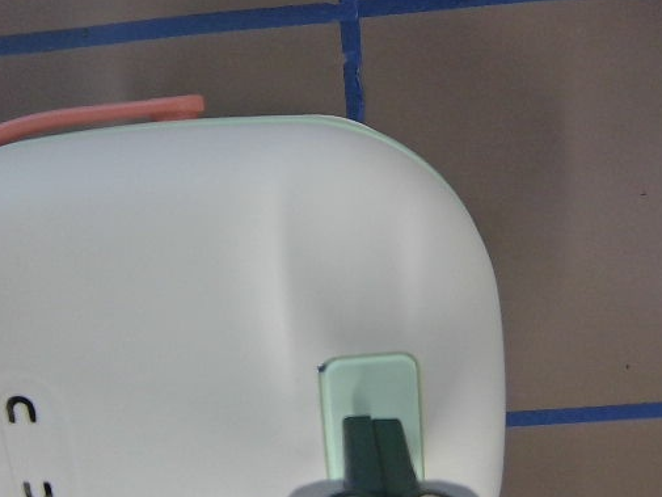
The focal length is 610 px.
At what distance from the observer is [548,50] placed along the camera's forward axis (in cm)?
30.9

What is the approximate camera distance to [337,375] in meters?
0.157

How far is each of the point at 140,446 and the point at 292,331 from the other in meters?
0.053

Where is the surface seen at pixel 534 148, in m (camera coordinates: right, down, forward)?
(0.108, -0.053, 0.321)

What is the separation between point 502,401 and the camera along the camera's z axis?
17.6 centimetres

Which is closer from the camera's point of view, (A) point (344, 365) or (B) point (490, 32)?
(A) point (344, 365)

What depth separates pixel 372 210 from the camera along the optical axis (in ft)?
0.511

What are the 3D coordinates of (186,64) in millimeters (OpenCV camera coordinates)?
(-76, -97, 318)

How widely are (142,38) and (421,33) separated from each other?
0.146 m

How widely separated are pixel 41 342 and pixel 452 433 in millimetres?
112

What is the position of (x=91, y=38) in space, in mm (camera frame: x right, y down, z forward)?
(-126, -111, 316)

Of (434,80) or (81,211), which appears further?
(434,80)

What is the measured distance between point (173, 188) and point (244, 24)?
192 mm

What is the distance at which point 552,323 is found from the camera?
1.134 ft

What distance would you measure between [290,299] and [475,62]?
0.689 ft

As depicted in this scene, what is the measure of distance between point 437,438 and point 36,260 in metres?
0.114

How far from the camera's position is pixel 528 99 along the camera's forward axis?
1.034 feet

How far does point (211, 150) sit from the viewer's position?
157 millimetres

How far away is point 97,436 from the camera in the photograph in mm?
164

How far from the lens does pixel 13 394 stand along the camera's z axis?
0.162m

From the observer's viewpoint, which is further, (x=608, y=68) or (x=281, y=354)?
(x=608, y=68)
